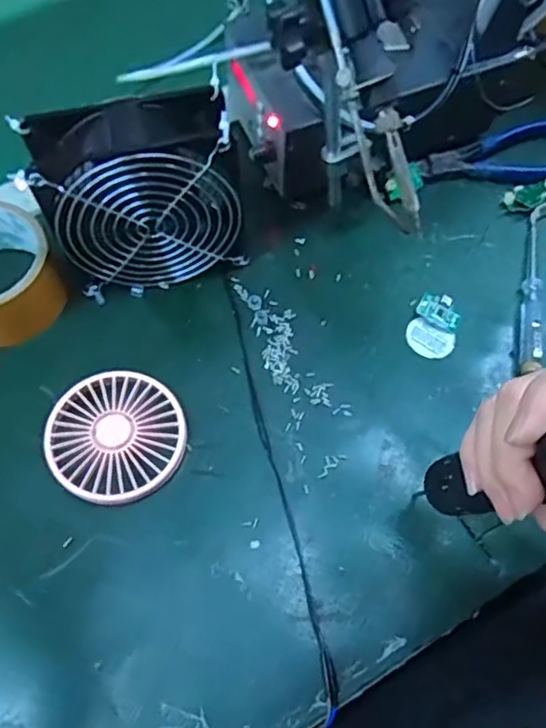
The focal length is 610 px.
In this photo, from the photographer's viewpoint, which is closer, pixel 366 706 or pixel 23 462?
pixel 366 706

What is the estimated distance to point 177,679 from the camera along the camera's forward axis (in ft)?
1.090

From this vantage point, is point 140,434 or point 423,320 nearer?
point 140,434

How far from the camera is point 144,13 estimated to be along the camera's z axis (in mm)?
565

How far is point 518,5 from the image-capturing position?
0.420 m

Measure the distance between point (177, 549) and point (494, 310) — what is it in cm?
27.7

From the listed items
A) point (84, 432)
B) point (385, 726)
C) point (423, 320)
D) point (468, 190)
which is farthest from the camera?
point (468, 190)

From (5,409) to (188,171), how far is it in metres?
0.195

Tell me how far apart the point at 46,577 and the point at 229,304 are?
21.9 cm

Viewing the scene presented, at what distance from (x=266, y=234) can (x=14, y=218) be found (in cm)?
17.6

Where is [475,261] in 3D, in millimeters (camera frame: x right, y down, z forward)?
(151, -74, 466)

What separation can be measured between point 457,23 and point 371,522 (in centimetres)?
35.3

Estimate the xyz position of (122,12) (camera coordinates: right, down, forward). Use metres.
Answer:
(-0.128, -0.295, 0.568)

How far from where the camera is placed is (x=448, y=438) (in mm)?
399

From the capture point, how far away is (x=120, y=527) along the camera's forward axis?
0.367 metres

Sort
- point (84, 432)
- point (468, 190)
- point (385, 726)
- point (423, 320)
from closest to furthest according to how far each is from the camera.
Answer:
1. point (385, 726)
2. point (84, 432)
3. point (423, 320)
4. point (468, 190)

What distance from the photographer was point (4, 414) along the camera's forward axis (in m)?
0.412

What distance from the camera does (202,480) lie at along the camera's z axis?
1.263ft

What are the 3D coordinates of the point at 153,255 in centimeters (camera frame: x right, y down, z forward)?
(-8.0, -7.0, 42.4)

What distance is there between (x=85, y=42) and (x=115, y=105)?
0.800 ft

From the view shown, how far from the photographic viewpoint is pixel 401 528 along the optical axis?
372 millimetres

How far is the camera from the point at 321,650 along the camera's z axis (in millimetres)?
340

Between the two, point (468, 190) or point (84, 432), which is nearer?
point (84, 432)
